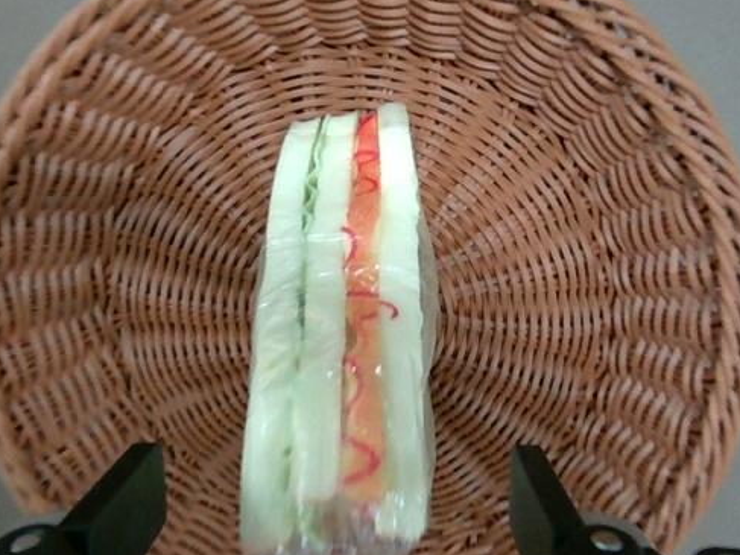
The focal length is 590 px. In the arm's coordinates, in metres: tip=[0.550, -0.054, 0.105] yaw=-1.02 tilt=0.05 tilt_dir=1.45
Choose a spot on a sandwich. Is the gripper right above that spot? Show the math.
Sandwich: at (344, 379)
Where the gripper would land: (341, 453)
Offset right in the image ≈ 0.001 m
Offset up in the image ≈ 0.023 m
Image right, in the arm's axes = (cos(yaw), sin(yaw)) = (cos(-1.02), sin(-1.02)) = (0.523, -0.852)
Image up, in the arm's axes = (-sin(yaw), cos(yaw)) = (0.852, 0.523)
Move = offset right · image right + offset up · image up = 0.001 · (0.523, -0.852) + 0.023 · (0.852, 0.523) = (0.020, 0.011) m
New position = tip + move = (0.550, -0.054) + (0.020, 0.011) = (0.570, -0.043) m
Length of the move = √(0.020² + 0.011²) = 0.023 m
Lined up (within 0.02 m)? 0.023 ≥ 0.02, so no
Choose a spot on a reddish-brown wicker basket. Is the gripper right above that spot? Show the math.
Reddish-brown wicker basket: at (579, 196)
Where the gripper would land: (341, 453)
Offset right in the image ≈ 0.090 m
Offset up in the image ≈ 0.068 m
Image right, in the arm's axes = (cos(yaw), sin(yaw)) = (cos(-1.02), sin(-1.02)) = (0.523, -0.852)
Image up, in the arm's axes = (-sin(yaw), cos(yaw)) = (0.852, 0.523)
Move = offset right · image right + offset up · image up = 0.090 · (0.523, -0.852) + 0.068 · (0.852, 0.523) = (0.105, -0.041) m
New position = tip + move = (0.550, -0.054) + (0.105, -0.041) = (0.655, -0.095) m
Length of the move = √(0.105² + (-0.041)²) = 0.113 m
Lined up (within 0.02 m)? 0.113 ≥ 0.02, so no
